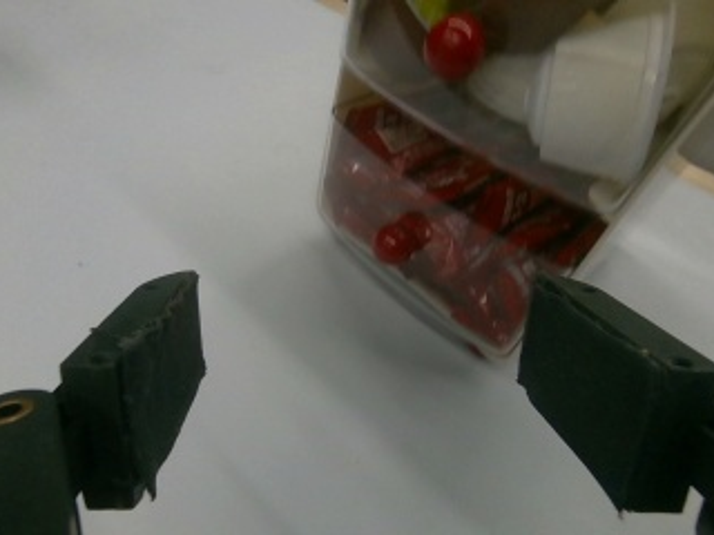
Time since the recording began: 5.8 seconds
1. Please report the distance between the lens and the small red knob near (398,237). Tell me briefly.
The small red knob near (398,237) lies at roughly 19.7 cm from the camera.
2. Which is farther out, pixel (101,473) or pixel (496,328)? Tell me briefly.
Of the pair pixel (101,473) and pixel (496,328), the one farther out is pixel (496,328).
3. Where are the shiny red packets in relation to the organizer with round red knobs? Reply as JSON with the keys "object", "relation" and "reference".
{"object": "shiny red packets", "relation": "in", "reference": "clear-fronted drawer of the organizer"}
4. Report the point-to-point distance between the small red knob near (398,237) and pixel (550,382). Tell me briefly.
The distance separating the small red knob near (398,237) and pixel (550,382) is roughly 11.5 cm.
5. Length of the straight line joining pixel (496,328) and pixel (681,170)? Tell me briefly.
The straight-line distance between pixel (496,328) and pixel (681,170) is 28.1 cm.
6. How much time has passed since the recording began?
5.8 seconds have passed since the recording began.
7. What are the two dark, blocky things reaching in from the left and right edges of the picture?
They are the fingers of a gripper.
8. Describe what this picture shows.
A gripper's two dark fingers are open above a white surface, near a clear-fronted drawer unit with red knobs that holds red packets and white cup-like items.
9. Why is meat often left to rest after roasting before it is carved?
Resting helps the meat keep its juices when it is cut.
